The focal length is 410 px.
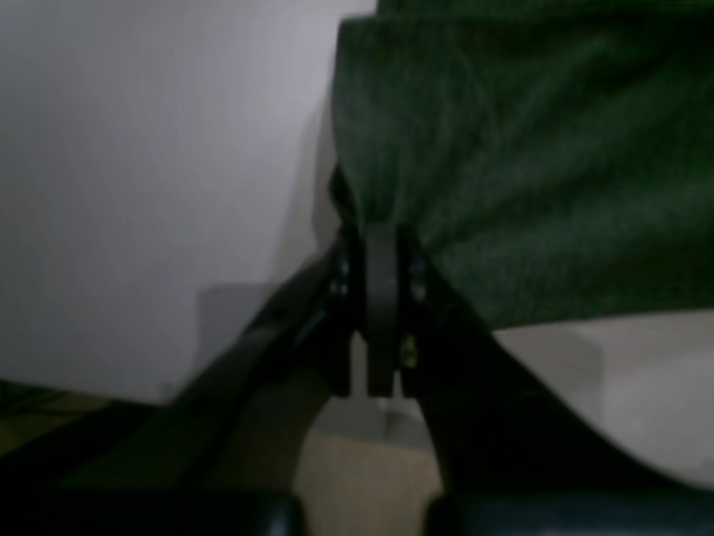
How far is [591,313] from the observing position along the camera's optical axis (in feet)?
0.473

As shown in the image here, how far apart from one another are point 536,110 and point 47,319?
23.2cm

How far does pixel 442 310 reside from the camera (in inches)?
3.17

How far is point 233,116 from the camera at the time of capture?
0.162m

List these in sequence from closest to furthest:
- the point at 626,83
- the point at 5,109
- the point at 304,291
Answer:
1. the point at 304,291
2. the point at 626,83
3. the point at 5,109

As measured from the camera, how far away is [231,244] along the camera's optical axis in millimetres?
170

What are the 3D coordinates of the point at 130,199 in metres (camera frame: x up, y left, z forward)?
(0.030, 0.098, 0.178)

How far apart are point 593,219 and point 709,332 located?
0.187ft

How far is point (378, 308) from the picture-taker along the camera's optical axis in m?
0.097

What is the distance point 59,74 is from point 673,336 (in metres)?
0.268

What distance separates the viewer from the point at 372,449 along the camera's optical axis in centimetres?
16.5

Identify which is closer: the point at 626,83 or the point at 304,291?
the point at 304,291

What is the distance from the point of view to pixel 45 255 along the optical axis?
19.2cm

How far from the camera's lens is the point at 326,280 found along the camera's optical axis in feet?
0.302

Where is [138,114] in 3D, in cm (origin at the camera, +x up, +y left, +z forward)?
(6.4, 9.1, 17.2)

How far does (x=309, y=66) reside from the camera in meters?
0.153

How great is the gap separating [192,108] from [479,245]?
4.96 inches

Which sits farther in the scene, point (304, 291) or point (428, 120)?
point (428, 120)

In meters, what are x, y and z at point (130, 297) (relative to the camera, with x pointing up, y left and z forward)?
(-0.013, 0.102, 0.185)

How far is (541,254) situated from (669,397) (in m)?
0.071

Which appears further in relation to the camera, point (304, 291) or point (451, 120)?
point (451, 120)

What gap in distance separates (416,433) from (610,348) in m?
0.080

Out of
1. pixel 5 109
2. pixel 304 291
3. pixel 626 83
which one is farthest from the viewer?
pixel 5 109
